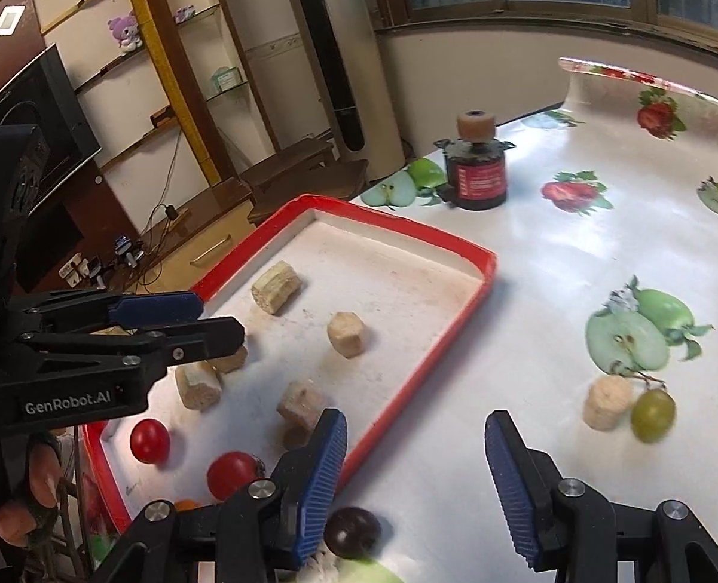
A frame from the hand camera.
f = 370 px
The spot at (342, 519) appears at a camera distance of 15.1 centimetres.
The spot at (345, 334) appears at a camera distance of 23.1 centimetres.
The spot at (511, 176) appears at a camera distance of 35.9 centimetres.
